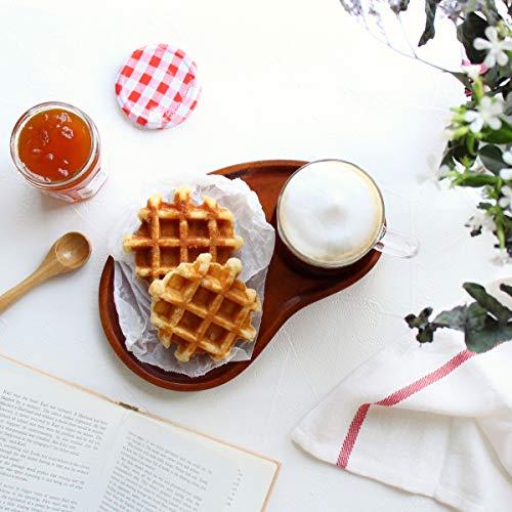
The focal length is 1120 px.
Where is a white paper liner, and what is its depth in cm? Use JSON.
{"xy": [137, 289], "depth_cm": 101.4}
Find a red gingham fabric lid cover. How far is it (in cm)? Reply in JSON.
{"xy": [158, 86], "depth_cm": 103.7}
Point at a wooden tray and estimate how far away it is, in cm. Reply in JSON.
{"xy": [278, 289], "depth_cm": 101.1}
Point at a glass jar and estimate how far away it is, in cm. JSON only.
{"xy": [66, 178], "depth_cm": 98.5}
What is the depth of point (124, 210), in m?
1.035
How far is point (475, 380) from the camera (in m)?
1.018
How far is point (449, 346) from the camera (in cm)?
102.7
